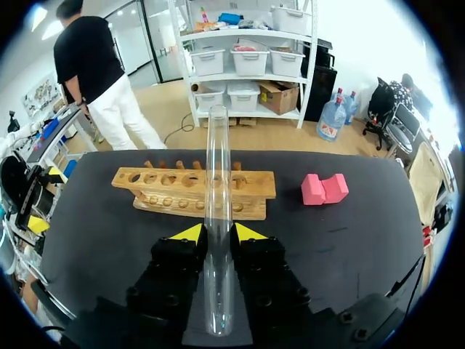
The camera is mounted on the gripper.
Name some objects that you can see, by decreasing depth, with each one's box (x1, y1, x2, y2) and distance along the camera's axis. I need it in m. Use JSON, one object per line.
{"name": "white storage shelf", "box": [197, 95, 300, 120], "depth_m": 1.456}
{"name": "white plastic storage bin", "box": [194, 81, 226, 111], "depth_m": 1.413}
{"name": "white plastic storage bin", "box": [227, 81, 260, 112], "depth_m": 1.307}
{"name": "brown cardboard box", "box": [259, 81, 299, 115], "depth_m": 1.254}
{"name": "white storage shelf", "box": [189, 62, 307, 84], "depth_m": 1.168}
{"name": "large plastic water bottle", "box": [317, 97, 347, 141], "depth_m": 1.164}
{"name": "white plastic storage bin", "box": [190, 49, 225, 76], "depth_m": 1.063}
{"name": "white plastic storage bin", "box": [231, 49, 270, 76], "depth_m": 1.000}
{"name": "white plastic storage bin", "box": [270, 48, 304, 78], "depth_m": 0.978}
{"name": "pink block", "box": [321, 174, 349, 204], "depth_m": 0.216}
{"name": "pink block", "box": [301, 174, 326, 205], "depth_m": 0.215}
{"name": "wooden test tube rack", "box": [112, 161, 276, 220], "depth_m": 0.183}

